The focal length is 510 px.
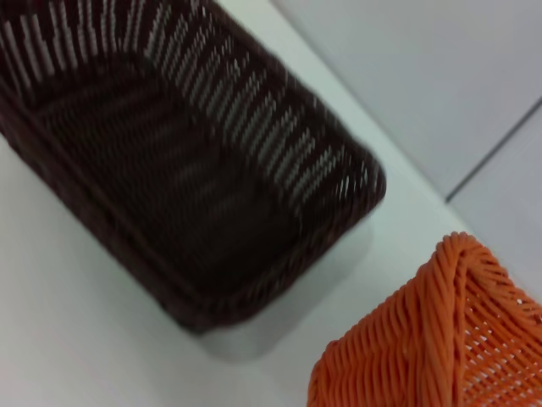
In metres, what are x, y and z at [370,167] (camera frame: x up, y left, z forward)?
(0.028, -0.071, 0.391)

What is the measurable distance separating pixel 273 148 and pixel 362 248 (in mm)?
119

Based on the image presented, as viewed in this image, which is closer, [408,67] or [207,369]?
[207,369]

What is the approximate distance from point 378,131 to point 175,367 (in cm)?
32.6

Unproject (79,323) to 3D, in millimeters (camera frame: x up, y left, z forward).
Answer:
(-81, 135, 352)

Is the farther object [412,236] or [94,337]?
[412,236]

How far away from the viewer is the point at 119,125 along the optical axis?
17.22 inches

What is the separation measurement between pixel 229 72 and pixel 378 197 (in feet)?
0.55

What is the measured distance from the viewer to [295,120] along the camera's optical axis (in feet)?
1.38

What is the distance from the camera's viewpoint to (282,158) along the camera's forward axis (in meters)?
0.44

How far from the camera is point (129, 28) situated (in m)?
0.46

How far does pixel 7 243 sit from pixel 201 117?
0.619 ft

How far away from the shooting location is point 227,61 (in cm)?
43.5

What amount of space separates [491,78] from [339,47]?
0.566ft

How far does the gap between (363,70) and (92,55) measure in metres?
0.27

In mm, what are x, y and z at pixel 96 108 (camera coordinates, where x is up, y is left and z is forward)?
(82, 153, 440)

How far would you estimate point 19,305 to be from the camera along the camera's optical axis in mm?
347

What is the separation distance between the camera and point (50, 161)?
309 mm

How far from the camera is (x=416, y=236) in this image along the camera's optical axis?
48.8cm

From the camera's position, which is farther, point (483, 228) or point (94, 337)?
point (483, 228)

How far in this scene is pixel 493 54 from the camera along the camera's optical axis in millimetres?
434
